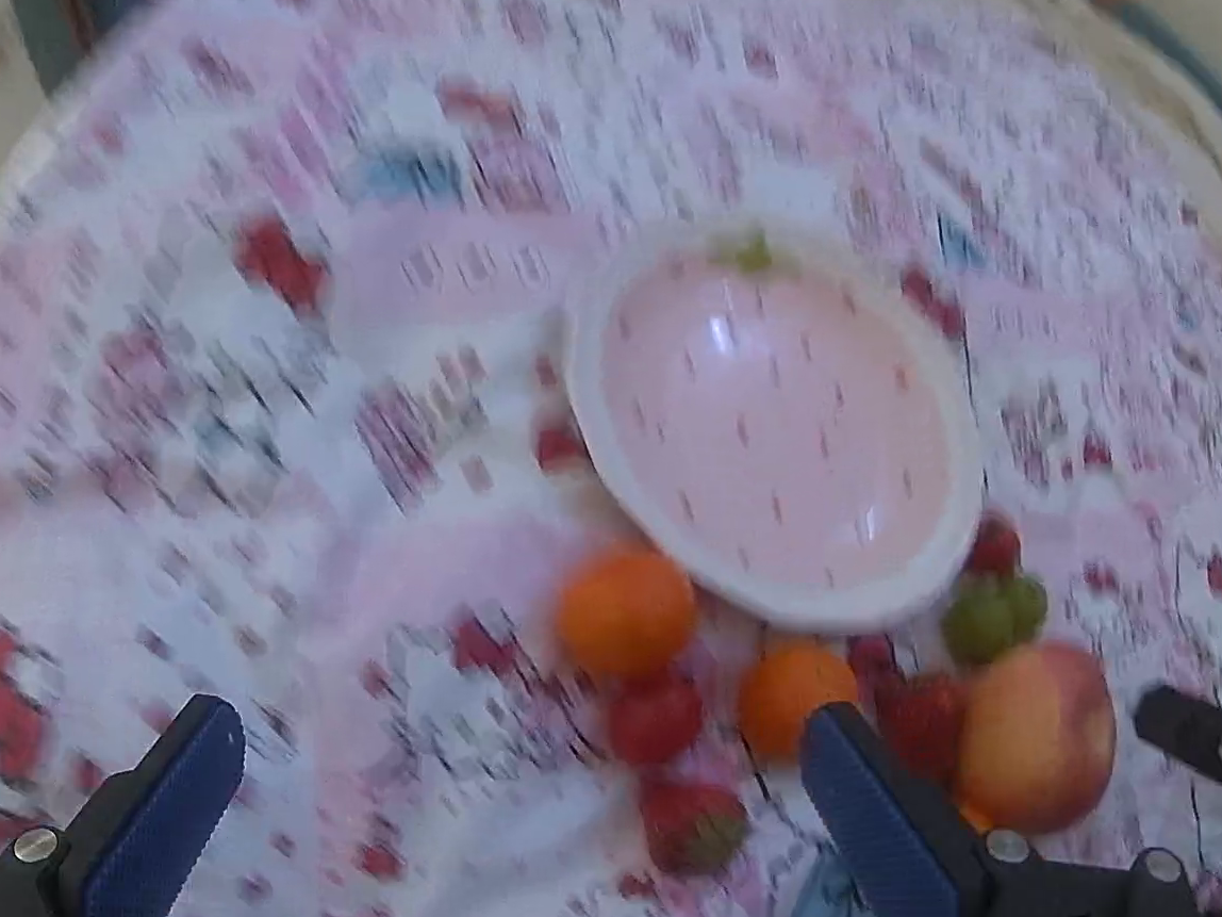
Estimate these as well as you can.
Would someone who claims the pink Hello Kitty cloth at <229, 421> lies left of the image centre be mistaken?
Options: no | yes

no

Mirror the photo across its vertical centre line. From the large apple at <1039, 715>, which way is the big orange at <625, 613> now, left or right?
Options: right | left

right

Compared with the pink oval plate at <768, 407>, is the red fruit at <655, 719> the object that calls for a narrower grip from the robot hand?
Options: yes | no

yes

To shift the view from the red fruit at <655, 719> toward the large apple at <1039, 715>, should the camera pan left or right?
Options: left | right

right

